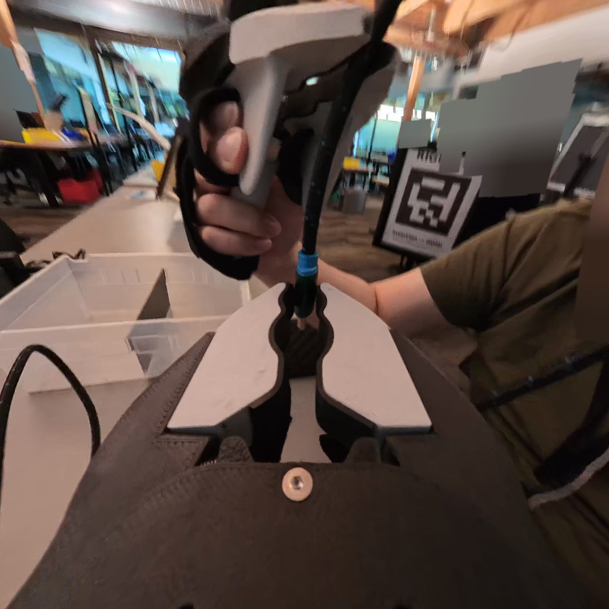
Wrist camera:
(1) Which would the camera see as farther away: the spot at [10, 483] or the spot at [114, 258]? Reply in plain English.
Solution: Of the spot at [10, 483] and the spot at [114, 258], the more distant from the viewpoint is the spot at [114, 258].
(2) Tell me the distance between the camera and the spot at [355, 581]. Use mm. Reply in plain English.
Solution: The spot at [355, 581] appears at a camera distance of 39 mm.
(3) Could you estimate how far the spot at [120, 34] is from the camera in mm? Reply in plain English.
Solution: The depth of the spot at [120, 34] is 4613 mm.
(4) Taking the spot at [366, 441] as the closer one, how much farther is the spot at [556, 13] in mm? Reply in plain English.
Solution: The front-to-back separation from the spot at [366, 441] back to the spot at [556, 13] is 3902 mm.
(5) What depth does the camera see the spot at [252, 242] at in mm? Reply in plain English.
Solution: In this image, the depth of the spot at [252, 242] is roughly 166 mm.
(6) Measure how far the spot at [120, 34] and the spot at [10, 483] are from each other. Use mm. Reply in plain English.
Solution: The direct distance between the spot at [120, 34] and the spot at [10, 483] works out to 7242 mm.
